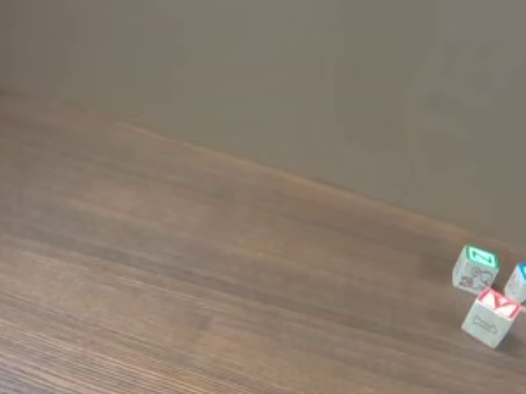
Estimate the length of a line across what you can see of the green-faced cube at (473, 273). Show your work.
Real size ≈ 3.9 cm
Opposite edges: (466, 291), (483, 251)
Apparent size = √((483 - 466)² + (291 - 251)²) = 43 px
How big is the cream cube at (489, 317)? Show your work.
Real size ≈ 3.9 cm
Opposite edges: (477, 339), (503, 295)
Apparent size = √((503 - 477)² + (339 - 295)²) = 51 px
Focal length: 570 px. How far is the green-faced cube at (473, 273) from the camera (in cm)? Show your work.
Depth = focal length · real size / apparent size = 570 · 3.9 / 43 = 51.7 cm
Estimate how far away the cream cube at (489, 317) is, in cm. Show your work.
Depth = focal length · real size / apparent size = 570 · 3.9 / 51 = 43.6 cm
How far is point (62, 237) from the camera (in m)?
0.421
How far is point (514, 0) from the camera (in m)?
0.520
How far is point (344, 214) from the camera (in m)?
0.572
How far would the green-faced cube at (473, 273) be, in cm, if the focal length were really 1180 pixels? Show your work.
Depth = focal length · real size / apparent size = 1180 · 3.9 / 43 = 107.0 cm
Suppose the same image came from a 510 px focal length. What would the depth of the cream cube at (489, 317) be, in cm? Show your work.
Depth = focal length · real size / apparent size = 510 · 3.9 / 51 = 39.0 cm
